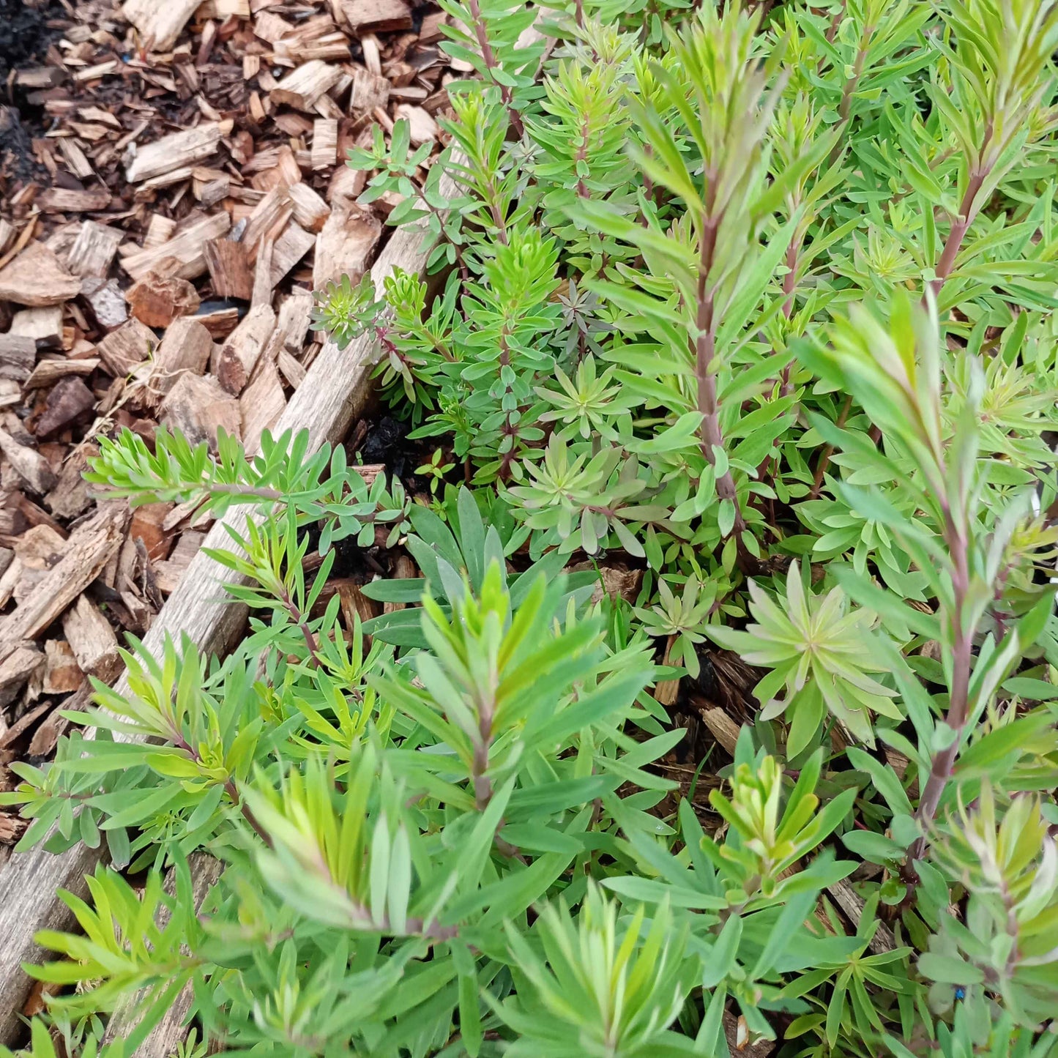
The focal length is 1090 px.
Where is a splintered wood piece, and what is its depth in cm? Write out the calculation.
Pixel: (181, 247)
Edge pixels: (78, 288), (231, 222)
Span in pixels = √((231 - 78)² + (288 - 222)²) = 167 px
Real span ≈ 8.6 cm
Depth = focal length × real span / span in pixels = 1090 × 8.6 / 167 = 56.1 cm
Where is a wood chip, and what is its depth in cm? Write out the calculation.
Pixel: (91, 640)
Edge pixels: (75, 602), (109, 682)
Span in pixels = √((109 - 75)² + (682 - 602)²) = 87 px
Real span ≈ 3.7 cm
Depth = focal length × real span / span in pixels = 1090 × 3.7 / 87 = 46.4 cm
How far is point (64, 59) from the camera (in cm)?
60.4
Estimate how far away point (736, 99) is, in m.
0.275
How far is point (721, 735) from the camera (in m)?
0.399
